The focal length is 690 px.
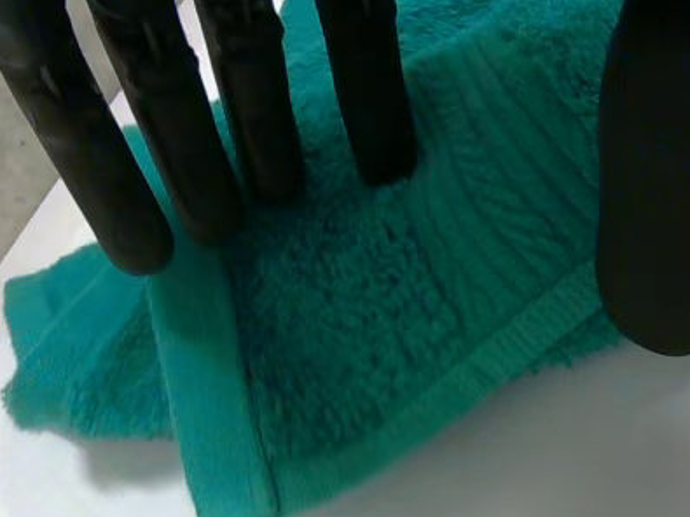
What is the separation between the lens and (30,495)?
0.805ft

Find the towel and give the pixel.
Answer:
[383, 339]

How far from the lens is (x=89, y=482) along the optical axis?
22.0cm

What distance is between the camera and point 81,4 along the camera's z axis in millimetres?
597

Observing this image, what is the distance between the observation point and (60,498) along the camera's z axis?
8.97 inches

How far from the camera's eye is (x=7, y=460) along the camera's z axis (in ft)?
0.928
